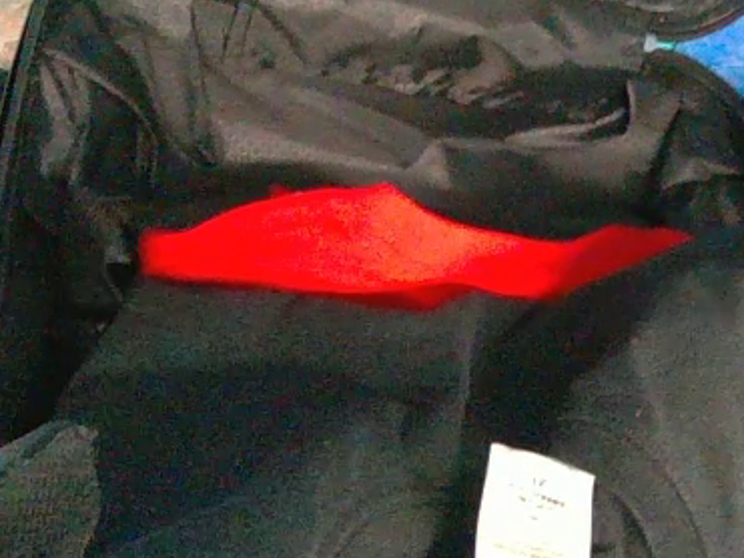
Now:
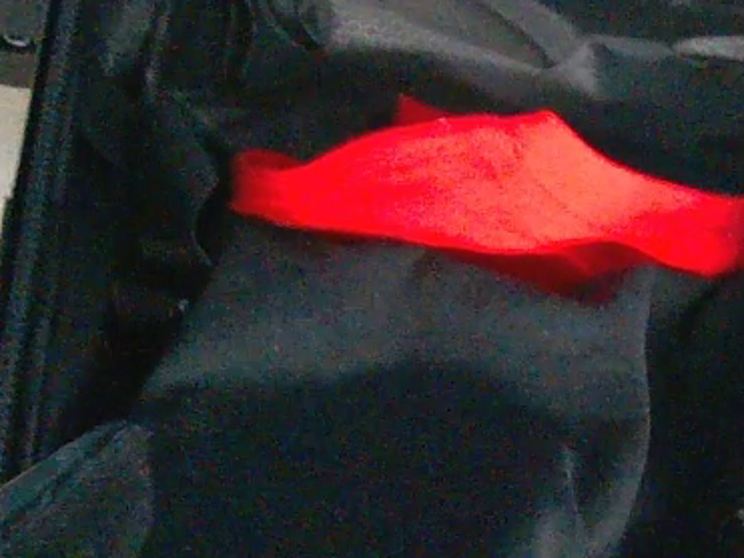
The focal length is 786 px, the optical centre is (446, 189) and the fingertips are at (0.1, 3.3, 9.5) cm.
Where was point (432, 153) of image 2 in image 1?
[292, 218]
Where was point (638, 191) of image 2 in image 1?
[469, 241]
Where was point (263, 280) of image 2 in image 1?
[162, 313]
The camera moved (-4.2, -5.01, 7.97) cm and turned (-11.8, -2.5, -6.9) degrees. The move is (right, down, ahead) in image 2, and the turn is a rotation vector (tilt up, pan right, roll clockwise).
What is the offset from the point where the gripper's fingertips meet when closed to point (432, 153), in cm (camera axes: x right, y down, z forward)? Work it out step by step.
Same point in image 1: (292, 218)
Lens distortion: small
Corrected for the turn = (292, 218) rotated by (11.8, 2.5, 6.9) degrees = (333, 39)
Disparity in y = 39 - 153 = -114 px
Pixels from centre = 39 - 189 = -150 px
Depth = (focal length · move down - pixels from centre · move ahead) / disparity = (786 · (-5.01) - (-150) · 7.97) / (-114) = (-3937.86 - (-1195.5)) / (-114) = -2742.36 / (-114) = 24.1 cm
Right of the camera = (x - centre x) · depth / focal length = (432 - 446) · 24.1 / 786 = -0.4 cm
Down from the camera = (y - centre y) · depth / focal length = (153 - 189) · 24.1 / 786 = -1.1 cm
Offset = (right, down, depth) - fingertips = (-0.4, -1.1, 24.1) - (0.1, 3.3, 9.5) = (-0.5, -4.4, 14.6) cm
Between the fingers? no
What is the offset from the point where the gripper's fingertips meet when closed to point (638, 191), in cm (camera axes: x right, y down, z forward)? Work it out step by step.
Same point in image 1: (469, 241)
Lens distortion: small
Corrected for the turn = (469, 241) rotated by (11.8, 2.5, 6.9) degrees = (507, 83)
Disparity in x = 507 - 638 = -131 px
Pixels from centre = 507 - 446 = 61 px
Depth = (focal length · move right - pixels from centre · move ahead) / disparity = (786 · (-4.2) - 61 · 7.97) / (-131) = (-3301.2 - 486.17) / (-131) = -3787.37 / (-131) = 28.9 cm
Right of the camera = (x - centre x) · depth / focal length = (638 - 446) · 28.9 / 786 = 7.1 cm
Down from the camera = (y - centre y) · depth / focal length = (191 - 189) · 28.9 / 786 = 0.1 cm
Offset = (right, down, depth) - fingertips = (7.1, 0.1, 28.9) - (0.1, 3.3, 9.5) = (7.0, -3.2, 19.4) cm
Between the fingers? no
